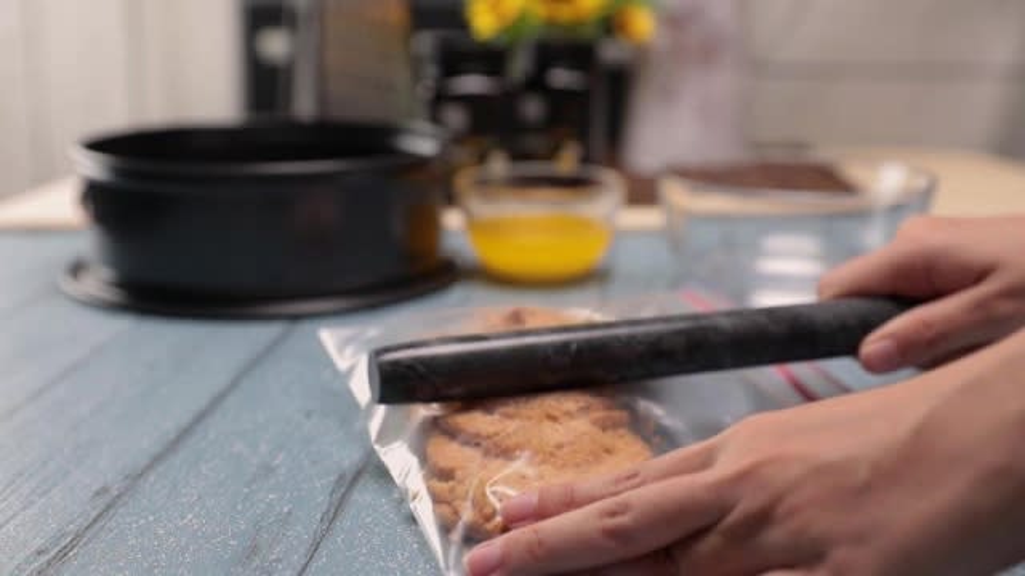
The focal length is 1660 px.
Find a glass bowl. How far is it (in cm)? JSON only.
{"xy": [783, 224], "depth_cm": 102.6}
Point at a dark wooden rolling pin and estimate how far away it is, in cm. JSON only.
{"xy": [625, 351], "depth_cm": 78.4}
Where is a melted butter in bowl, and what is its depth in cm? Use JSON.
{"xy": [540, 220], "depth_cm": 106.4}
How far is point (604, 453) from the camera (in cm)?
73.9
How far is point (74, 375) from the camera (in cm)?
87.2
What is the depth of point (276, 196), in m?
0.937
